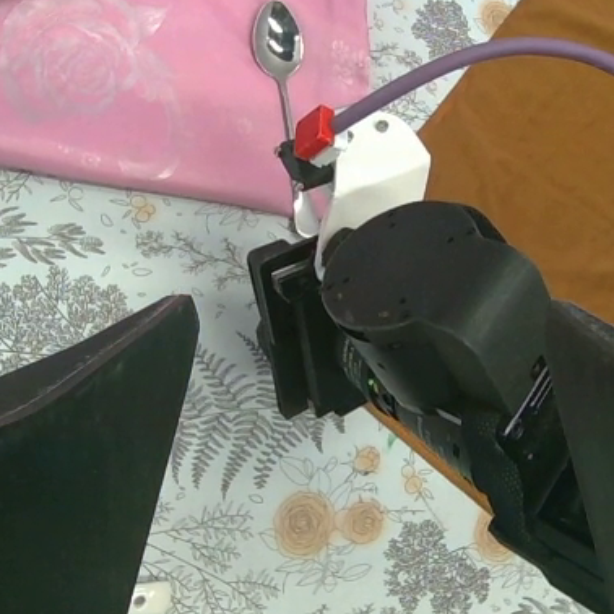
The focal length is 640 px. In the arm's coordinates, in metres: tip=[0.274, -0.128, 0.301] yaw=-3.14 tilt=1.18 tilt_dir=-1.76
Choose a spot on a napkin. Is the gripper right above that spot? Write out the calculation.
Napkin: pixel (546, 143)
Spot straight below the gripper: (182, 371)
Error right in the picture ≈ 0.282 m
Error up in the picture ≈ 0.197 m
Picture right, in the arm's axes = (cos(yaw), sin(yaw)) = (cos(-3.14), sin(-3.14)) = (-1.000, -0.002)
Picture up, in the arm's axes = (-sin(yaw), cos(yaw)) = (0.002, -1.000)
Move = error right · picture right + error up · picture up = 0.282 · (-1.000, -0.002) + 0.197 · (0.002, -1.000) = (-0.282, -0.198) m
New position = tip + move = (0.274, -0.128) + (-0.282, -0.198) = (-0.008, -0.326) m
Length of the move = √((-0.282)² + (-0.198)²) = 0.345 m
Lined up (within 0.02 m)? 0.345 ≥ 0.02, so no
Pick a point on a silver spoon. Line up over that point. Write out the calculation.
Silver spoon: pixel (276, 30)
Spot straight below the gripper: (182, 371)
Error right in the picture ≈ 0.040 m
Error up in the picture ≈ 0.233 m
Picture right, in the arm's axes = (cos(yaw), sin(yaw)) = (cos(-3.14), sin(-3.14)) = (-1.000, -0.002)
Picture up, in the arm's axes = (-sin(yaw), cos(yaw)) = (0.002, -1.000)
Move = error right · picture right + error up · picture up = 0.040 · (-1.000, -0.002) + 0.233 · (0.002, -1.000) = (-0.040, -0.233) m
New position = tip + move = (0.274, -0.128) + (-0.040, -0.233) = (0.234, -0.361) m
Length of the move = √((-0.040)² + (-0.233)²) = 0.236 m
Lined up already (within 0.02 m)? 0.236 ≥ 0.02, so no
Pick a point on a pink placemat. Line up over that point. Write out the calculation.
Pink placemat: pixel (111, 70)
Spot straight below the gripper: (182, 371)
Error right in the picture ≈ -0.062 m
Error up in the picture ≈ 0.186 m
Picture right, in the arm's axes = (cos(yaw), sin(yaw)) = (cos(-3.14), sin(-3.14)) = (-1.000, -0.002)
Picture up, in the arm's axes = (-sin(yaw), cos(yaw)) = (0.002, -1.000)
Move = error right · picture right + error up · picture up = -0.062 · (-1.000, -0.002) + 0.186 · (0.002, -1.000) = (0.062, -0.186) m
New position = tip + move = (0.274, -0.128) + (0.062, -0.186) = (0.336, -0.314) m
Length of the move = √(0.062² + (-0.186)²) = 0.196 m
Lined up already (within 0.02 m)? 0.196 ≥ 0.02, so no
